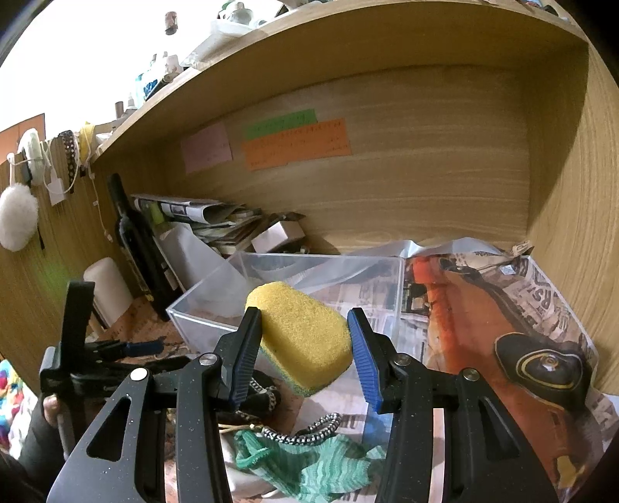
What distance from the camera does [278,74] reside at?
0.764 ft

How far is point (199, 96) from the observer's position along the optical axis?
233 mm

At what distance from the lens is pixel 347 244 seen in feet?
1.442

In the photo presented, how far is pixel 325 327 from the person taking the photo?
114mm

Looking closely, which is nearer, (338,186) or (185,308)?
(185,308)

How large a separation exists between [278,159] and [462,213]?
1.098 ft

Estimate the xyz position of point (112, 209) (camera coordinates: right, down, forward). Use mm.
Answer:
(-410, -102, 381)

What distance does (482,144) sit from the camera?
259 millimetres

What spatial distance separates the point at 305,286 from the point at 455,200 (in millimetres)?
285

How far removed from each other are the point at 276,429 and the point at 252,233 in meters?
0.300

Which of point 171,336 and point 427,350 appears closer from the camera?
point 427,350

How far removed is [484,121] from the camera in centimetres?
23.9

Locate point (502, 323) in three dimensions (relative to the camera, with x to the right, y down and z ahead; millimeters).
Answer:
(250, 84, 214)

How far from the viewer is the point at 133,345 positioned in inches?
8.83

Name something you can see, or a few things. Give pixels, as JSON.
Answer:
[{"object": "clear box", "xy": [400, 271]}]

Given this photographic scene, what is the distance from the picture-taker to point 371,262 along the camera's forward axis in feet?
0.980

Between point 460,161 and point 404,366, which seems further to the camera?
point 460,161

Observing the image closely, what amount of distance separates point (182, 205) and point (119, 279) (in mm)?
196
